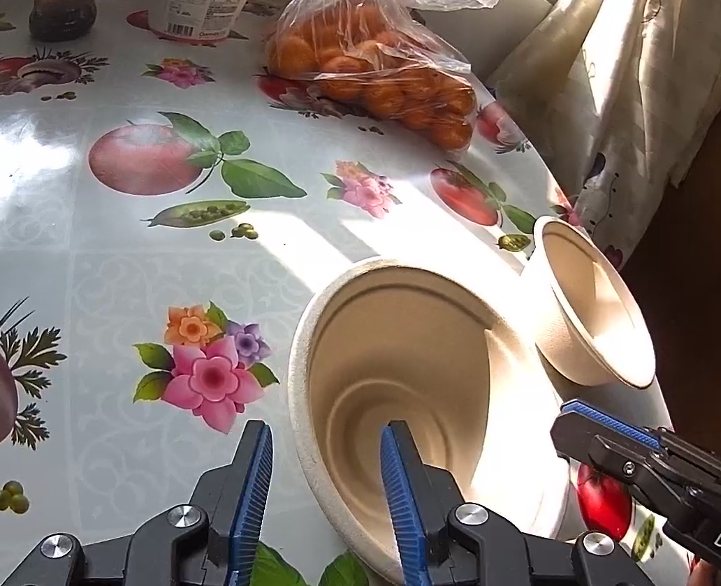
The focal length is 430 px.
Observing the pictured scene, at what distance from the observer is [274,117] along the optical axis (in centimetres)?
29.5

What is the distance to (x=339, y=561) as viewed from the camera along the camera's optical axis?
0.459ft

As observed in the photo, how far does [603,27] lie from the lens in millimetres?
464

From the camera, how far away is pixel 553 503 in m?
0.14

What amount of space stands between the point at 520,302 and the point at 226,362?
0.19 metres

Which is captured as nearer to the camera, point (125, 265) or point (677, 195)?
point (125, 265)

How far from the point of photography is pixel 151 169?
0.21 meters

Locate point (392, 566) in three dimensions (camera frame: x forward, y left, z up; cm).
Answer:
(9.9, -1.0, -7.3)

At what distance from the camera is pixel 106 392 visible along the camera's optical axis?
0.14 m

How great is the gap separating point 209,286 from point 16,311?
8.9 centimetres

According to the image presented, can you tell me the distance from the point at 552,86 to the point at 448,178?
42.7cm

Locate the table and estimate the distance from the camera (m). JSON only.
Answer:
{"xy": [60, 290], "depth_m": 0.150}

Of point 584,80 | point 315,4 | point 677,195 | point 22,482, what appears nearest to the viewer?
point 22,482

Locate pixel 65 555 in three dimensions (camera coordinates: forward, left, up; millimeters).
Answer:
(53, 52, -47)

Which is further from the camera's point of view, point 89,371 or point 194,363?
point 194,363

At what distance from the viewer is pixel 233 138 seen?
26.0 cm

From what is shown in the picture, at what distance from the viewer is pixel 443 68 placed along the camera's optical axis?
35.6 centimetres

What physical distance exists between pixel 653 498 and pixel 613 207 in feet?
1.78
